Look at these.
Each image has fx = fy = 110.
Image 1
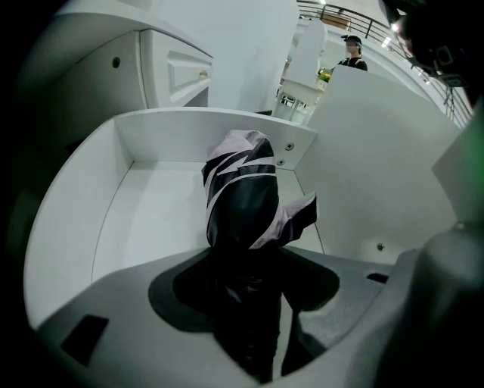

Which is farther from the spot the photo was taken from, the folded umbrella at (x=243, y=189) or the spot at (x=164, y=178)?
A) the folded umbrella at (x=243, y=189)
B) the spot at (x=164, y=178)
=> B)
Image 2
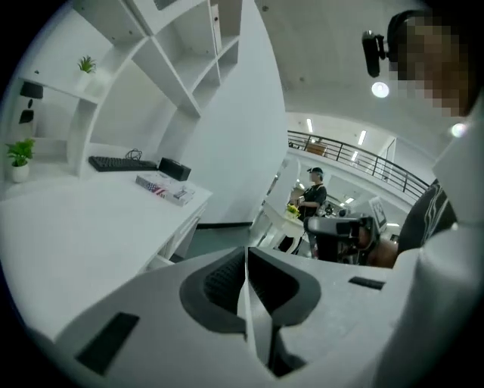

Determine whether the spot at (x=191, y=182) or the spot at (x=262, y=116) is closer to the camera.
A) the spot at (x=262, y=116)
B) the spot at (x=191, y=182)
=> B)
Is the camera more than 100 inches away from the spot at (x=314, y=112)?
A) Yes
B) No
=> A)
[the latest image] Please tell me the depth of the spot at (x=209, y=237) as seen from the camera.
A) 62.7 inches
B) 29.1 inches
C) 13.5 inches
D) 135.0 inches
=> A)
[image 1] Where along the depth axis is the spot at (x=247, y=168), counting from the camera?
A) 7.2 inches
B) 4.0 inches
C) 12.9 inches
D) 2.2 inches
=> B)
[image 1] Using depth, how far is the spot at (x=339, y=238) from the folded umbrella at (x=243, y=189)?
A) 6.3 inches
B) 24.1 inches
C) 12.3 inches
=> A)
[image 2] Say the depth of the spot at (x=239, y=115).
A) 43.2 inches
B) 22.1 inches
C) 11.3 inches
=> A)
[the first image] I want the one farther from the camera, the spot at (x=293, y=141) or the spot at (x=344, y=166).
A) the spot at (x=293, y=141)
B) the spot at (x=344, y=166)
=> A)
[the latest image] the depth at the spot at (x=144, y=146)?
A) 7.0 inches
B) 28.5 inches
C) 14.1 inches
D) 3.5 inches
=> B)
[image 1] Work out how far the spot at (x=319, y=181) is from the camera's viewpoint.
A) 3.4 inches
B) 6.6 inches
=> B)
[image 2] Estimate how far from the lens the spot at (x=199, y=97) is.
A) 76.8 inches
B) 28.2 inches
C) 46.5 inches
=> B)
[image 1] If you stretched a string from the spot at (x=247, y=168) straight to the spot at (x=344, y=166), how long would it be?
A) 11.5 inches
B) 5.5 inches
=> B)
